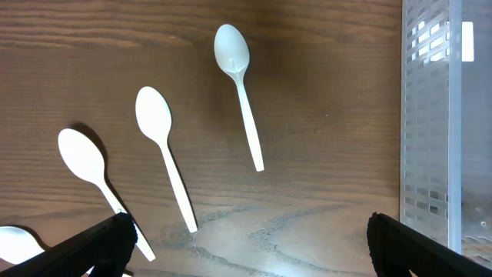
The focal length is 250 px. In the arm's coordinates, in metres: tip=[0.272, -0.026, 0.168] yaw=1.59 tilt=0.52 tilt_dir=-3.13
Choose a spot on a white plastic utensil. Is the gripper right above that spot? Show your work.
White plastic utensil: pixel (229, 45)
Spot straight below the gripper: (245, 180)
Gap right in the image ≈ -0.019 m
Gap up in the image ≈ 0.150 m
Image right, in the arm's axes = (cos(yaw), sin(yaw)) = (cos(1.59), sin(1.59)) = (-0.019, 1.000)
Image up, in the arm's axes = (-sin(yaw), cos(yaw)) = (-1.000, -0.019)
Move = gap right × image right + gap up × image up = -0.019 × (-0.019, 1.000) + 0.150 × (-1.000, -0.019) = (-0.150, -0.022) m
Goal = tip + move = (0.272, -0.026) + (-0.150, -0.022) = (0.122, -0.048) m
Distance to move = √((-0.150)² + (-0.022)²) = 0.152 m
Lined up (within 0.02 m)? 0.152 ≥ 0.02, so no
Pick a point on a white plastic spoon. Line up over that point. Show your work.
White plastic spoon: pixel (79, 151)
Spot straight below the gripper: (245, 180)
Gap right in the image ≈ -0.180 m
Gap up in the image ≈ 0.031 m
Image right, in the arm's axes = (cos(yaw), sin(yaw)) = (cos(1.59), sin(1.59)) = (-0.019, 1.000)
Image up, in the arm's axes = (-sin(yaw), cos(yaw)) = (-1.000, -0.019)
Move = gap right × image right + gap up × image up = -0.180 × (-0.019, 1.000) + 0.031 × (-1.000, -0.019) = (-0.028, -0.181) m
Goal = tip + move = (0.272, -0.026) + (-0.028, -0.181) = (0.244, -0.207) m
Distance to move = √((-0.028)² + (-0.181)²) = 0.183 m
Lined up already (within 0.02 m)? 0.183 ≥ 0.02, so no
